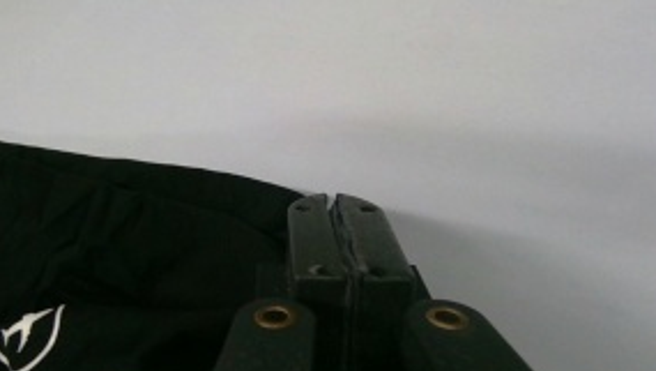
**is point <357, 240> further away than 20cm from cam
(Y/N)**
N

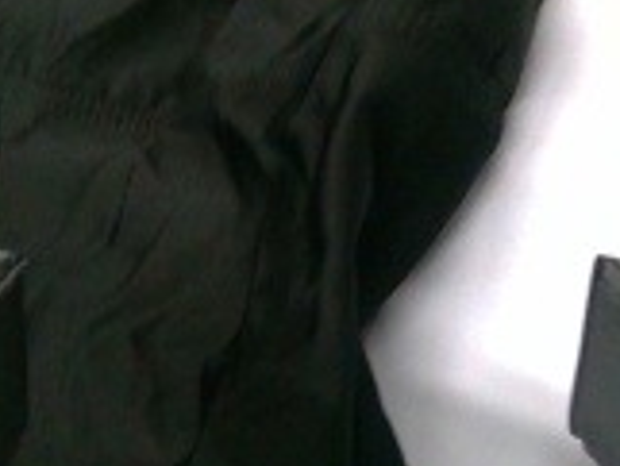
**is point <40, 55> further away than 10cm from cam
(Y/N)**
Y

